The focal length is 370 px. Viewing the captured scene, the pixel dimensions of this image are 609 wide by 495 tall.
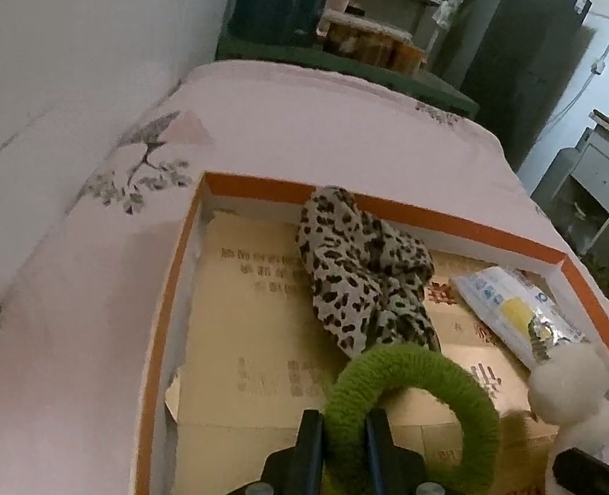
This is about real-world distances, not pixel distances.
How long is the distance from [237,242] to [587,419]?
20.4cm

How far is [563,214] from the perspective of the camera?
1.333m

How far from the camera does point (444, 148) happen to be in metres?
0.467

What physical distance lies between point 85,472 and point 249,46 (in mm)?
1038

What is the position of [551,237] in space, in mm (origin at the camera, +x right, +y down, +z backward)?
(297, -27, -377)

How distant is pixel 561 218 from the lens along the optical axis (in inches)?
53.10

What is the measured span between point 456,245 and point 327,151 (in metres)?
0.163

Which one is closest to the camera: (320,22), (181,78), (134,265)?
(134,265)

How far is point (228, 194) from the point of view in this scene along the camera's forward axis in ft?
0.705

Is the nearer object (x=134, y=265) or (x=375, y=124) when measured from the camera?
(x=134, y=265)

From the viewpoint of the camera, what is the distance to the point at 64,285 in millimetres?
165

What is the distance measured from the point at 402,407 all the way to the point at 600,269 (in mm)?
1422

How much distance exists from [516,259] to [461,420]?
195 millimetres

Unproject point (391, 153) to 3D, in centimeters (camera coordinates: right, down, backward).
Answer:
(9.3, -10.8, -39.5)

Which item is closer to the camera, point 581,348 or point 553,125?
point 581,348

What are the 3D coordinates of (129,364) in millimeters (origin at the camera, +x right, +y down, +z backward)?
(-77, 46, -140)

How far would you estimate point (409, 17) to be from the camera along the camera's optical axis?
1.916m

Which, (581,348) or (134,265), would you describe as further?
(134,265)

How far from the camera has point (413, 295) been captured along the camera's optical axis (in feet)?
0.559

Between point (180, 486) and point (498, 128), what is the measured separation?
8.014ft

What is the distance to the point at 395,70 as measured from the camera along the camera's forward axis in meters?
1.007

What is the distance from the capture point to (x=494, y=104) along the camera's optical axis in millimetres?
1909

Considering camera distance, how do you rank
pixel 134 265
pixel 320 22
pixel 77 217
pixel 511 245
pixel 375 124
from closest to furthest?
pixel 134 265 < pixel 77 217 < pixel 511 245 < pixel 375 124 < pixel 320 22
